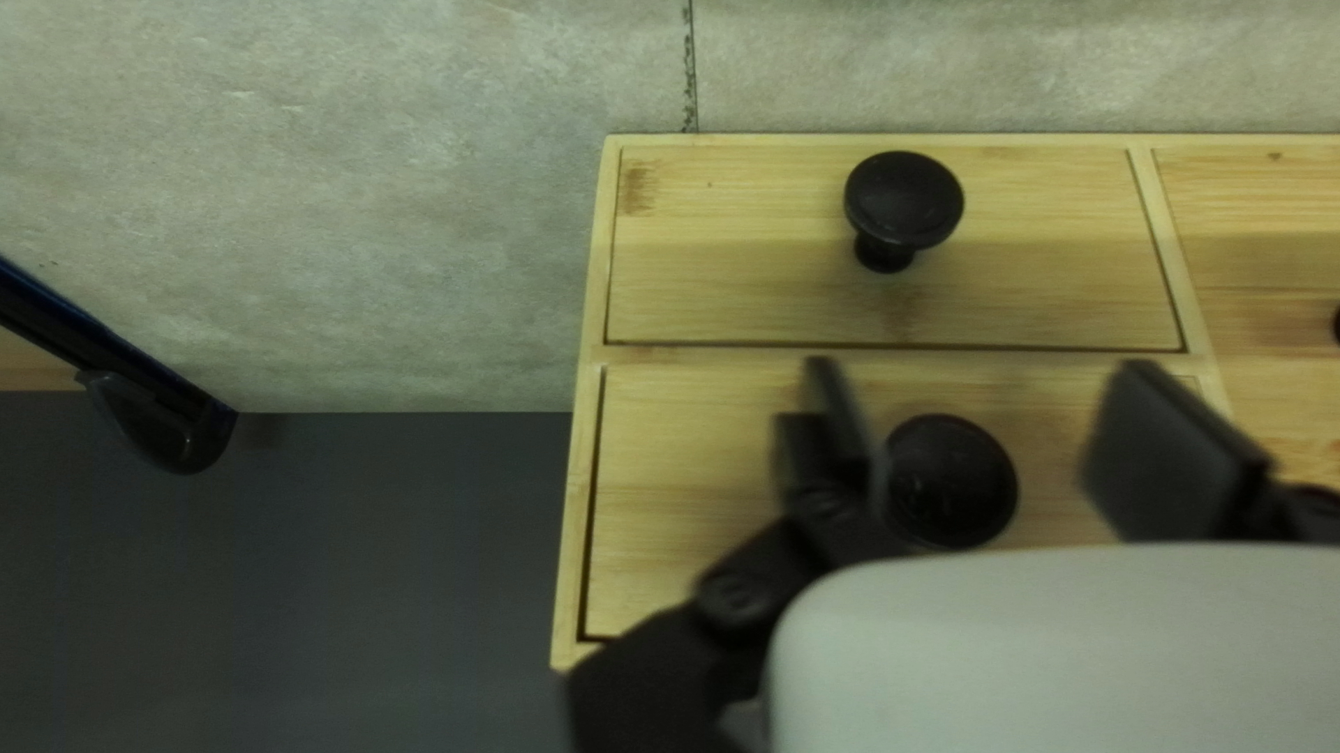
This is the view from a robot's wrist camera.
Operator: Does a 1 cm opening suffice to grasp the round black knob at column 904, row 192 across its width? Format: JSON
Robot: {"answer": false}
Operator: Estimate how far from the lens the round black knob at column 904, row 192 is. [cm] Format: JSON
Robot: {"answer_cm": 17.5}
